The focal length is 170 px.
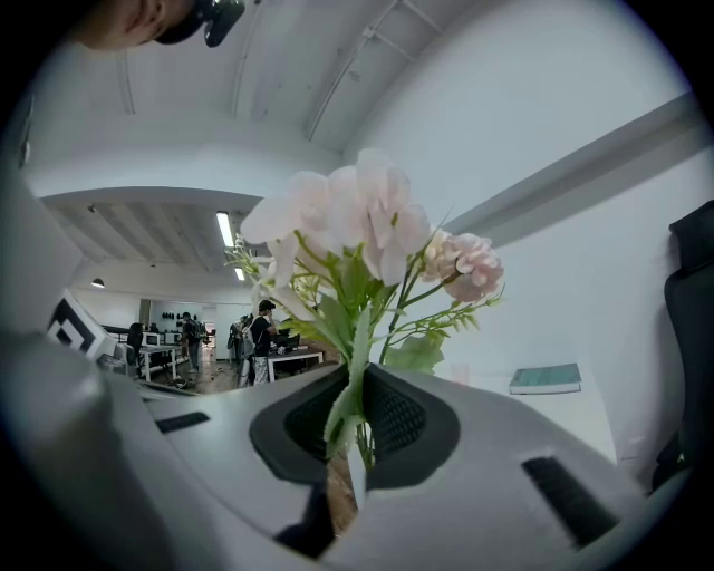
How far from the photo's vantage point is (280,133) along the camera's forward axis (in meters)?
1.405

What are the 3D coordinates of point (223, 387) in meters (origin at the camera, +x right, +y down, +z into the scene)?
(-2.595, 2.036, 2.416)

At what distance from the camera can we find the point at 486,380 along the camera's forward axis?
56.9cm

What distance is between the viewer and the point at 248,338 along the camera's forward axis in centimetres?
192.0

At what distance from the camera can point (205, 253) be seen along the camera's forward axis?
396.8 centimetres

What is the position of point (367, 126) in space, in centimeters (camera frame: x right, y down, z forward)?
(9.2, -155.5, 132.7)

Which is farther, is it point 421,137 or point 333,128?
point 333,128

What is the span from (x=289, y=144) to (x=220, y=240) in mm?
3505

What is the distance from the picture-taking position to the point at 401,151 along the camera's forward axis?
94.9 cm

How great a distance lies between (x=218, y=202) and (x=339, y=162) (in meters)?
1.387

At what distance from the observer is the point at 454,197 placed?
656mm

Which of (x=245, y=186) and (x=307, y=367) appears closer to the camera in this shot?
(x=245, y=186)

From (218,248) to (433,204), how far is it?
532.7 centimetres

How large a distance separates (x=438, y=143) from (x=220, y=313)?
22.383 ft

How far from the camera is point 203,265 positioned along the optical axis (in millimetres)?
4634

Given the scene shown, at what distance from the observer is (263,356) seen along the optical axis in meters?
1.941

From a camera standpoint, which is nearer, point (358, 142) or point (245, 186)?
point (245, 186)
